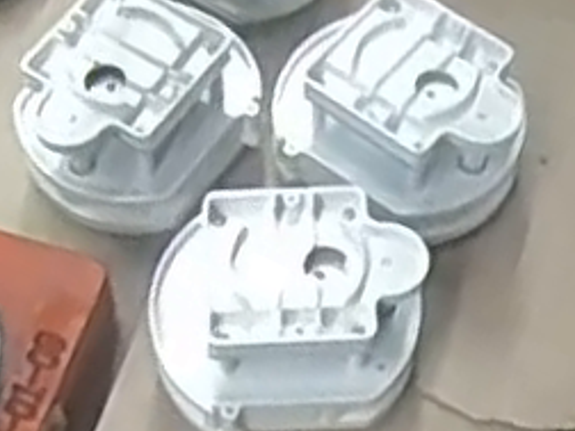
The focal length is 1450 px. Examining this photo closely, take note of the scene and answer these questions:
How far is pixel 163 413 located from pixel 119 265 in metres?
0.05

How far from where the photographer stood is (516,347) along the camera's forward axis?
405 millimetres

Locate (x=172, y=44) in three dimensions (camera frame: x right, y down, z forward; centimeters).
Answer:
(-3.2, -4.7, 40.0)

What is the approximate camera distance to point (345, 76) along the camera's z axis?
39.6 centimetres

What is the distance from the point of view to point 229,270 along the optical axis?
1.199 feet

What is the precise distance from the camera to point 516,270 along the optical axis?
42.0cm

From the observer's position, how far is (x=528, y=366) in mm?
401

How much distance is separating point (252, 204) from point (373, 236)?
33mm

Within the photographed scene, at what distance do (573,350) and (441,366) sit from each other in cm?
3.6

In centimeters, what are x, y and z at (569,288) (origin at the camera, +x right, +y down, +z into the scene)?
(7.9, 2.1, 41.1)

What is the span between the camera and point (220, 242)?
0.37 m

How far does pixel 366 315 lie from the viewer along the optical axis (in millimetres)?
359

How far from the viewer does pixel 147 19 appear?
40.5 cm

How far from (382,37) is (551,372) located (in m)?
0.10

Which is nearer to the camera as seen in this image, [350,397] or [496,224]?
[350,397]

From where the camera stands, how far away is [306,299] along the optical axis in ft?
1.19

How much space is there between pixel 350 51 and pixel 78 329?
106mm

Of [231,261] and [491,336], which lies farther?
[491,336]

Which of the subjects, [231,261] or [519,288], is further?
[519,288]

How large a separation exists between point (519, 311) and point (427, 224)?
38 mm

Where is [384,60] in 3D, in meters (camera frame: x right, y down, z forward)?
(0.026, -0.042, 0.398)
